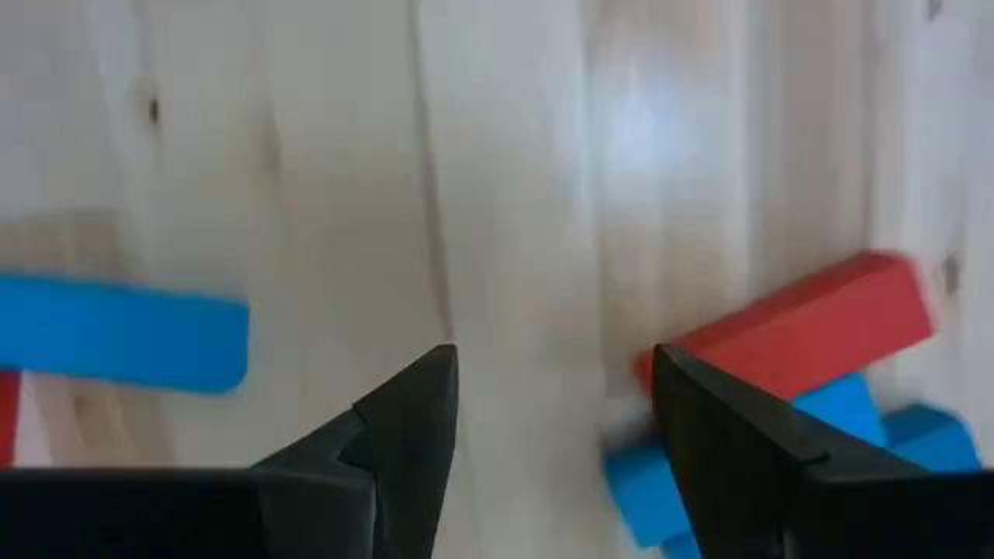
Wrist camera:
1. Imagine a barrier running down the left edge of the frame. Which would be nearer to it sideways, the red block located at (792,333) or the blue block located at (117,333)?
the blue block
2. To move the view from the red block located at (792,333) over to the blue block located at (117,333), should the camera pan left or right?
left
